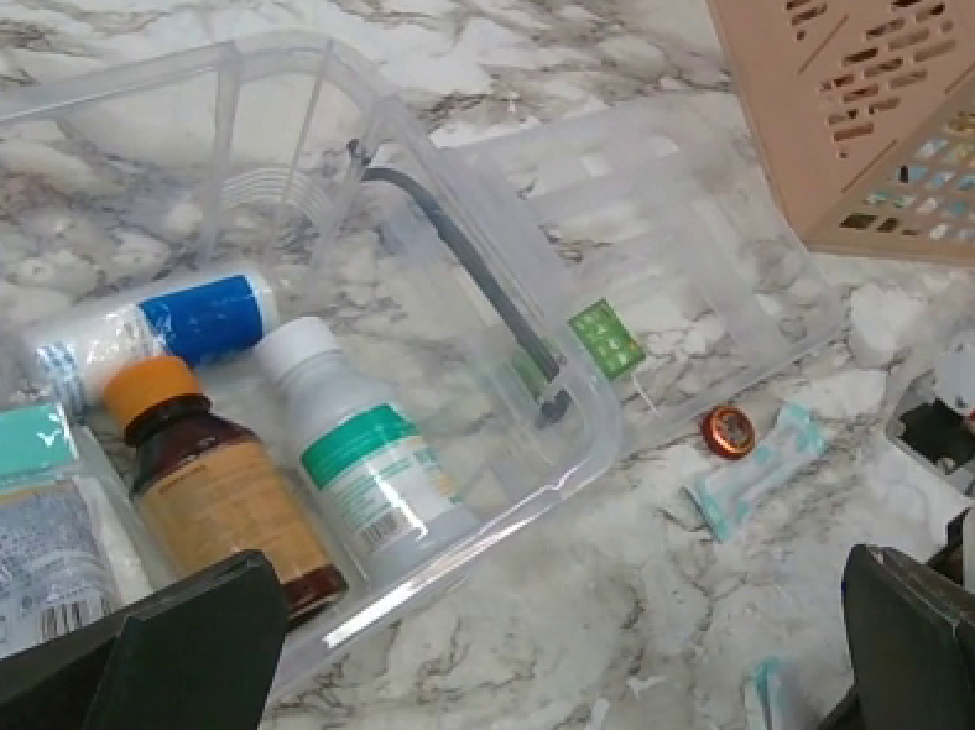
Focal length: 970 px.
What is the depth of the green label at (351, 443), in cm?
32.6
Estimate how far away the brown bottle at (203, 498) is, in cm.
29.0
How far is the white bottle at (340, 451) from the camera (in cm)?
33.2
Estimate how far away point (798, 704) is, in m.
0.421
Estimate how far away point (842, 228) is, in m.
0.534
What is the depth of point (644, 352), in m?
0.462
